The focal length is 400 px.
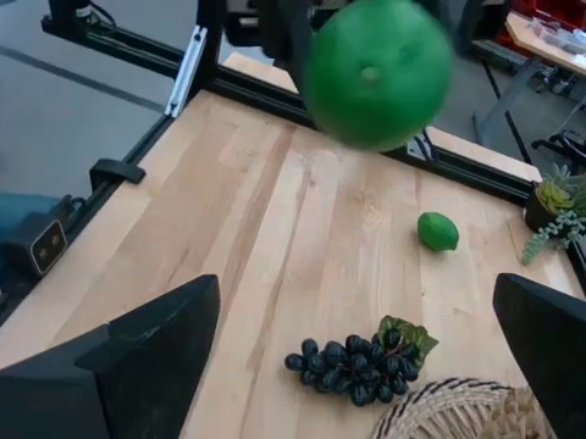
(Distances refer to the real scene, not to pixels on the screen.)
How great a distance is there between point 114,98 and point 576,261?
191.3 centimetres

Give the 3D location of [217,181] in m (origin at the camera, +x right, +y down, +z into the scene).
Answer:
(-0.103, -0.053, 0.557)

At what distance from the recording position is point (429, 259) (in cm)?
56.5

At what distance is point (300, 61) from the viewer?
19.7 centimetres

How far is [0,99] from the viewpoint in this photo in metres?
1.684

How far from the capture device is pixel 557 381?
79mm

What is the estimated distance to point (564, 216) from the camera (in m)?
0.630

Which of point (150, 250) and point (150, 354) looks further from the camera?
point (150, 250)

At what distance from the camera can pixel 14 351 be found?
34.7 centimetres

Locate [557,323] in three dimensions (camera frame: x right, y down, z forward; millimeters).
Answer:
(55, 22, 78)

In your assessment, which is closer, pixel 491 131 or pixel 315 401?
pixel 315 401

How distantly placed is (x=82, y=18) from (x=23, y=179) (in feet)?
3.243

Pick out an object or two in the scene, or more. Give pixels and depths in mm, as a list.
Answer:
- table (249, 220): 522 mm

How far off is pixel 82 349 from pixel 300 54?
17.3 cm

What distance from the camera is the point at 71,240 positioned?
0.432m

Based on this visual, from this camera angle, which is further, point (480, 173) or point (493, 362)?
point (480, 173)

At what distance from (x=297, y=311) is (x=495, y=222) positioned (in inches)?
16.94

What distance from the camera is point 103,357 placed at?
6.3cm
